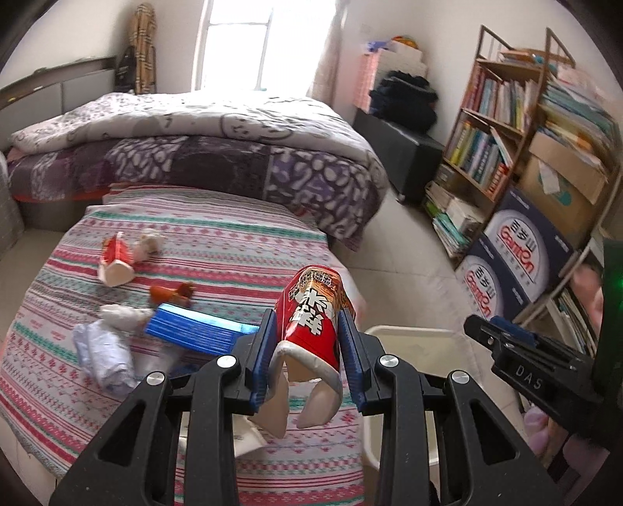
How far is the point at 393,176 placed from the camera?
134.3 cm

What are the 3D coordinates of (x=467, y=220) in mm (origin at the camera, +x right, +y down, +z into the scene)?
(674, -158, 838)

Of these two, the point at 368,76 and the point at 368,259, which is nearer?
the point at 368,259

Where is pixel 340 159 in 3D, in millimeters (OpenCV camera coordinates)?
(92, -267, 603)

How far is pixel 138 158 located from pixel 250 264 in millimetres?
487

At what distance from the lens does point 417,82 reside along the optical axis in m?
1.370

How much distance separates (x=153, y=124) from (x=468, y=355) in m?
0.981

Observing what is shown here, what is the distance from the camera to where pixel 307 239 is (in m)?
0.464

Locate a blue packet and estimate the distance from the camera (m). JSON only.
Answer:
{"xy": [194, 327], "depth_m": 0.240}

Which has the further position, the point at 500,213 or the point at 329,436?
the point at 500,213

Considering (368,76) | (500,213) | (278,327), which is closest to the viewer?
(278,327)

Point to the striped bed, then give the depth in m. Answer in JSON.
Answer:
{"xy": [218, 241], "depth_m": 0.408}

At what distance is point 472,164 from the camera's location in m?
0.874

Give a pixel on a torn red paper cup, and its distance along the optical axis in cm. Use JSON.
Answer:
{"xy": [312, 327], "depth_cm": 9.9}

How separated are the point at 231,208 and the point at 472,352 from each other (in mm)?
556

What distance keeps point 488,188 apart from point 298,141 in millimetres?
788

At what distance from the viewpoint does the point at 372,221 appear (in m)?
1.085

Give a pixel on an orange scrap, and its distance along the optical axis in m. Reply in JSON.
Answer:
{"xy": [171, 294], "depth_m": 0.286}

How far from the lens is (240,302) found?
332 mm

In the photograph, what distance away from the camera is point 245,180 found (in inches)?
21.97

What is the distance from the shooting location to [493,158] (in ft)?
2.361
